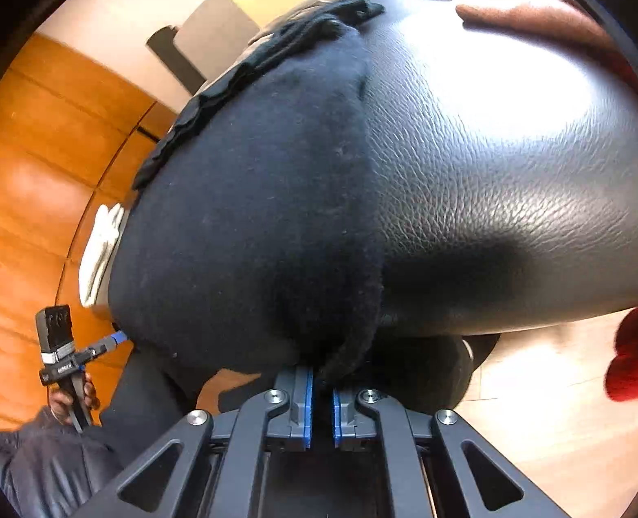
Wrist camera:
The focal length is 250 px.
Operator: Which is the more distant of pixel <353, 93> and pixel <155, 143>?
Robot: Pixel <155, 143>.
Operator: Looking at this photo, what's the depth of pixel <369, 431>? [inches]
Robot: About 2.3 inches.
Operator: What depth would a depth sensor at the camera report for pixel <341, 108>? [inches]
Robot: About 3.3 inches.
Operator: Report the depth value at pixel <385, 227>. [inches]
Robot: About 2.8 inches.
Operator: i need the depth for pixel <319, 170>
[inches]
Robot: About 3.2 inches.
